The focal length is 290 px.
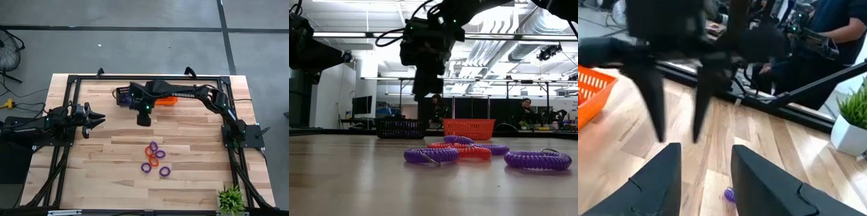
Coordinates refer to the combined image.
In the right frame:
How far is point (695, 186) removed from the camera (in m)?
0.380

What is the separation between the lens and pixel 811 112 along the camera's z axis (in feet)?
2.677

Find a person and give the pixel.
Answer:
(851,11)

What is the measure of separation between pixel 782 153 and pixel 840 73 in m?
0.281

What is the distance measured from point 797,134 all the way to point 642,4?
56.0cm

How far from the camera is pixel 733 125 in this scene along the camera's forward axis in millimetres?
620

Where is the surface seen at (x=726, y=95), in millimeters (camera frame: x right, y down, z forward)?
(8, -32, 750)

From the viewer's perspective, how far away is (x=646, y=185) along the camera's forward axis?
0.227 feet

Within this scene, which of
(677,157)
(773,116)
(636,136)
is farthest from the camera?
(773,116)

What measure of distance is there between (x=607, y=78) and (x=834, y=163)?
1.550ft

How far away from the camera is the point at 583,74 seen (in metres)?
0.478

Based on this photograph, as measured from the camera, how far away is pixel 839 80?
0.733 m

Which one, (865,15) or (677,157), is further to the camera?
(865,15)

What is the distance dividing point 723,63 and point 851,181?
0.426 meters

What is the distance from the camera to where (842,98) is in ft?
2.445

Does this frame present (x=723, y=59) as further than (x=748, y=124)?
No

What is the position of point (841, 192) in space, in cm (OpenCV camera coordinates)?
(19.6, 14.1, 51.3)

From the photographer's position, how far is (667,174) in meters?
0.078
